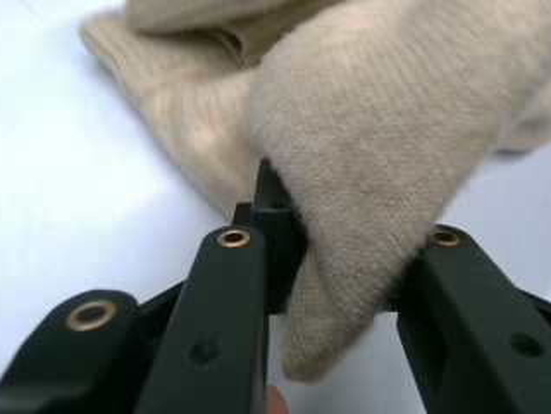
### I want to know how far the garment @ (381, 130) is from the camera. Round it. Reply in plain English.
The z-distance from the camera to the garment @ (381, 130) is 0.08 m.

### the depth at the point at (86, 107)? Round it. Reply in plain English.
From the viewpoint of this photo, the point at (86, 107) is 0.15 m away.

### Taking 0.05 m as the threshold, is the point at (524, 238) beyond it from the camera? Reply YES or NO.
YES

